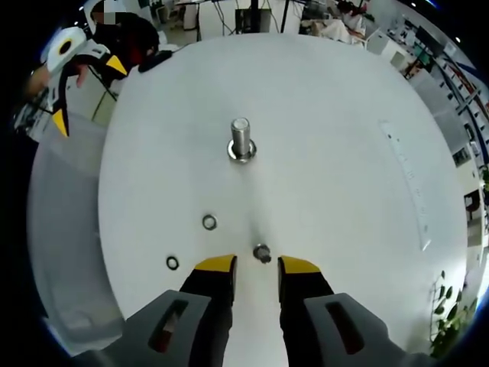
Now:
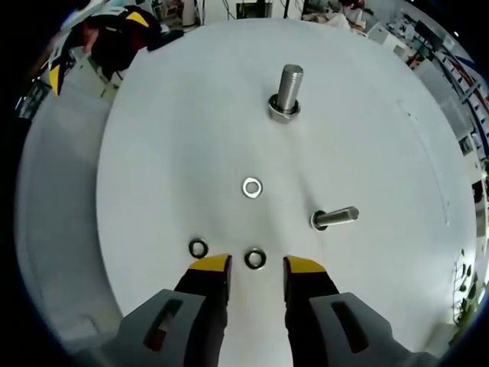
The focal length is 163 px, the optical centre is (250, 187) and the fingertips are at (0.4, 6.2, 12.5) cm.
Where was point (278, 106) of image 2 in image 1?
[235, 152]
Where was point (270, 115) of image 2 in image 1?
[230, 158]
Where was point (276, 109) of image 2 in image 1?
[234, 154]
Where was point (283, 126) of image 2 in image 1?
[241, 167]
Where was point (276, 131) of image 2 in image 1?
[235, 172]
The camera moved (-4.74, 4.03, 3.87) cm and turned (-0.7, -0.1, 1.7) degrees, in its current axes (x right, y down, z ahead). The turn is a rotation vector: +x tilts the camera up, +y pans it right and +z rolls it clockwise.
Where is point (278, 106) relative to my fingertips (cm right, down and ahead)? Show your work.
Same point in image 1: (235, 152)
Lens distortion: small
Corrected for the turn = (235, 152) rotated by (0.7, 0.1, -1.7) degrees = (234, 150)
Disparity in x = 234 - 278 = -44 px
Pixels from centre = 234 - 250 = -16 px
Depth = (focal length × move right - pixels from centre × move ahead) / disparity = (163 × (-4.74) - (-16) × 3.87) / (-44) = (-772.62 - (-61.92)) / (-44) = -710.7 / (-44) = 16.2 cm
Right of the camera ≈ 3.1 cm
Down from the camera ≈ -8.9 cm
Offset = (right, down, depth) - fingertips = (3.1, -8.9, 16.2) - (0.4, 6.2, 12.5) = (2.7, -15.1, 3.7) cm
Between the fingers? no
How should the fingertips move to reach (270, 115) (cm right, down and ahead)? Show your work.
Same point in image 1: (230, 158)
Lens distortion: too large to triangulate
Depth ≈ 17.2 cm
Right of the camera ≈ 2.4 cm
Down from the camera ≈ -8.1 cm
Offset = (right, down, depth) - fingertips = (2.4, -8.1, 17.2) - (0.4, 6.2, 12.5) = (2.0, -14.3, 4.7) cm
Between the fingers? no
